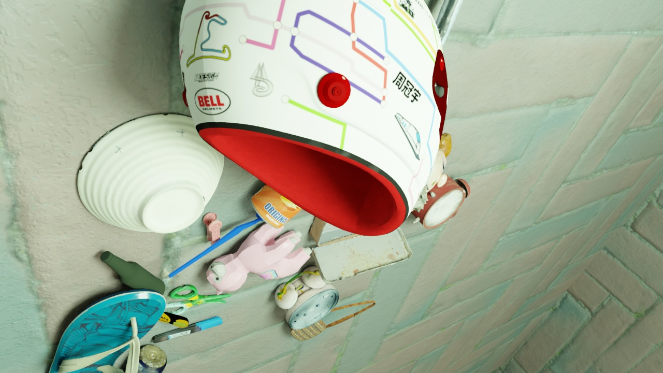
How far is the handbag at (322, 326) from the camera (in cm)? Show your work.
Opposite edges: (294, 338), (371, 300)
Physical span across the view ≈ 18.9 cm
Span in the image = sqrt((371 - 294)^2 + (338 - 300)^2) = 86 px
Focal length ≈ 480 px
Depth = focal length * physical span / span in the image = 480 * 18.9 / 86 = 105.5 cm
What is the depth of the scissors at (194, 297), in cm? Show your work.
Opposite edges: (171, 311), (230, 294)
Physical span across the view ≈ 10.5 cm
Span in the image = sqrt((230 - 171)^2 + (311 - 294)^2) = 61 px
Depth = focal length * physical span / span in the image = 480 * 10.5 / 61 = 82.6 cm
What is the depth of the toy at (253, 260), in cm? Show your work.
Opposite edges: (216, 293), (301, 234)
Physical span across the view ≈ 16.9 cm
Span in the image = sqrt((301 - 216)^2 + (293 - 234)^2) = 103 px
Depth = focal length * physical span / span in the image = 480 * 16.9 / 103 = 78.8 cm
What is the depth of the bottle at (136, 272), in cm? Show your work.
Opposite edges: (101, 253), (163, 294)
Physical span across the view ≈ 10.2 cm
Span in the image = sqrt((163 - 101)^2 + (294 - 253)^2) = 74 px
Depth = focal length * physical span / span in the image = 480 * 10.2 / 74 = 66.2 cm
